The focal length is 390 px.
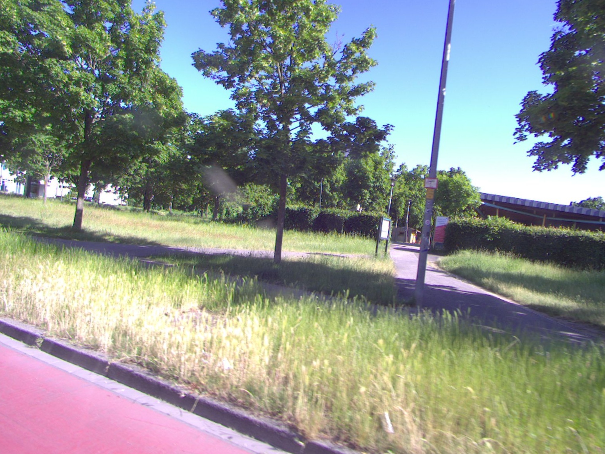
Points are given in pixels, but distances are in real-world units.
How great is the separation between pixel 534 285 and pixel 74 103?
15879 mm

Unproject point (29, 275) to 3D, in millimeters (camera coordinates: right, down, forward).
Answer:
(-3777, 648, 5407)

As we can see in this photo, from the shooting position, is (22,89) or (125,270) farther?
(22,89)

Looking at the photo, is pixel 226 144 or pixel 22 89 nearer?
pixel 226 144

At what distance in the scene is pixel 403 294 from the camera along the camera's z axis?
8.92 metres

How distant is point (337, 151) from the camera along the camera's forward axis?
32.7 ft

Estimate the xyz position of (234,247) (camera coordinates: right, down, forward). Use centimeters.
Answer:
(-273, 79, 1551)

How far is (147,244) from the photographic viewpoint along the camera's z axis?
548 inches

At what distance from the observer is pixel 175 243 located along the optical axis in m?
14.6

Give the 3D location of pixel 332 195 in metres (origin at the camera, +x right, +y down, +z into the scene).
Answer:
(2.92, -2.92, 36.95)

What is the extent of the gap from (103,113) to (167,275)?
403 inches

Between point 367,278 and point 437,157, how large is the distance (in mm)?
3804

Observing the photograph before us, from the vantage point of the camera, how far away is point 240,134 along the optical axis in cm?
880

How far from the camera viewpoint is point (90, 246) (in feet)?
39.6

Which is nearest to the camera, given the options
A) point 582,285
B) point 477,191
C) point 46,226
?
point 582,285

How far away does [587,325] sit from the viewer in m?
7.93

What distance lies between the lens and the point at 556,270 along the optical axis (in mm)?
19169

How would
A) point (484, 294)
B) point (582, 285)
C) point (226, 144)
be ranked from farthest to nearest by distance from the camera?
point (582, 285) → point (484, 294) → point (226, 144)

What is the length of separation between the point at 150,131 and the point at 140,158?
190 cm

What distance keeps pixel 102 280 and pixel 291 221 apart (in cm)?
2200

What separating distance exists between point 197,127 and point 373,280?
584 cm

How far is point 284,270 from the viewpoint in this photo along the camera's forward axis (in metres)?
9.95

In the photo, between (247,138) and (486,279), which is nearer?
(247,138)
